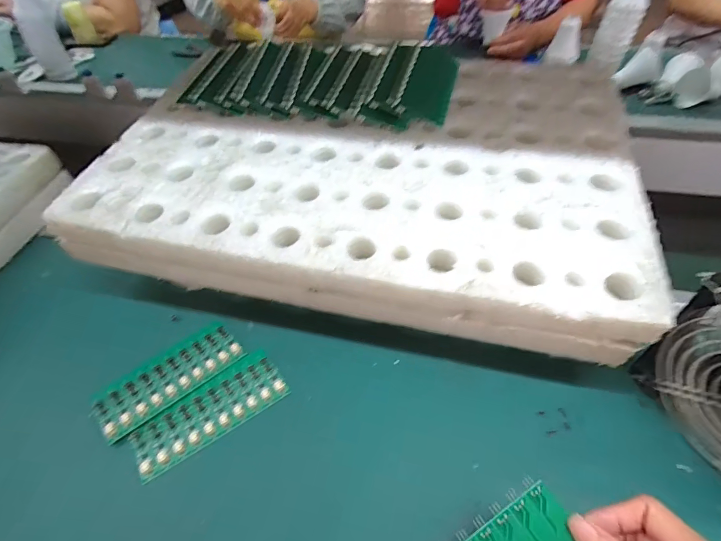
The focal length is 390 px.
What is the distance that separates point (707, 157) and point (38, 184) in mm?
937

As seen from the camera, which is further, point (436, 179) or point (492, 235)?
point (436, 179)

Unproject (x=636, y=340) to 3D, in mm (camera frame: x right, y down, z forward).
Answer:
(213, 54, 305)

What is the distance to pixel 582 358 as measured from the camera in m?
0.34

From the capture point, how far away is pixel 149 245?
379mm

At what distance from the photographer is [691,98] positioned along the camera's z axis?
2.490ft

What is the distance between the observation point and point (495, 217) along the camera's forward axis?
36.2cm

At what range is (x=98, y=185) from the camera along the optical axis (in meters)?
0.40

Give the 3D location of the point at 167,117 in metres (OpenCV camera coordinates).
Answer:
(-0.240, -0.190, 0.490)

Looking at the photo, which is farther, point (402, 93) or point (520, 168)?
point (402, 93)

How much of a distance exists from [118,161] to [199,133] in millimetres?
91

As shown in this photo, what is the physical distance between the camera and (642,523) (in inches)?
9.34

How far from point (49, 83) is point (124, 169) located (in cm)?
91.2

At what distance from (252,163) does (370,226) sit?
15.9cm

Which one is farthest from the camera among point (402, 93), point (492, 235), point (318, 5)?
point (318, 5)

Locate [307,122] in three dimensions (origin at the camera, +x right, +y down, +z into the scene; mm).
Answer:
(-63, -177, 471)

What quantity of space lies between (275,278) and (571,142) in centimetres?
33.4

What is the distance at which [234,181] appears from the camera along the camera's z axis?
1.335 feet

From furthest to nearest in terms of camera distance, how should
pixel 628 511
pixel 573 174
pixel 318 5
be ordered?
pixel 318 5, pixel 573 174, pixel 628 511

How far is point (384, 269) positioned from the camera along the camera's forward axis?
33.1cm

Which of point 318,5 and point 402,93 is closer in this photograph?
point 402,93

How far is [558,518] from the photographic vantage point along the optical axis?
0.820 feet

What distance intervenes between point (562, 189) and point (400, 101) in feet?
0.65
